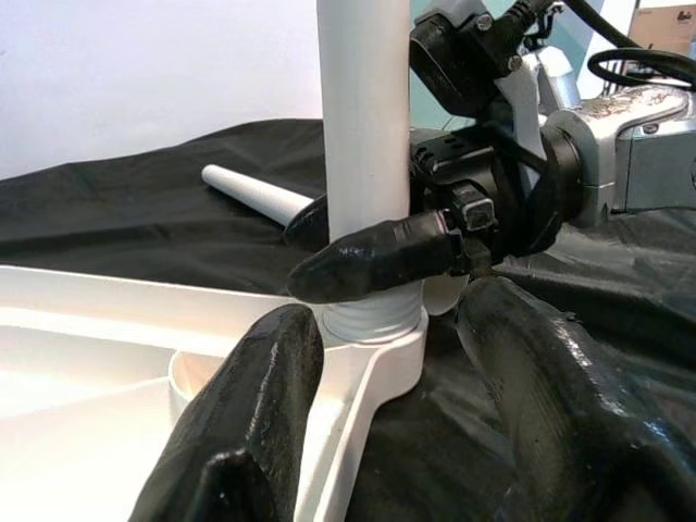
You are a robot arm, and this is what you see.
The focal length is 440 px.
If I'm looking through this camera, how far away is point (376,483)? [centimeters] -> roughly 16.7 cm
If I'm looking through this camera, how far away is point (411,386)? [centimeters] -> roughly 20.4 cm
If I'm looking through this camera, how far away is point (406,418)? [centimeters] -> roughly 19.2 cm
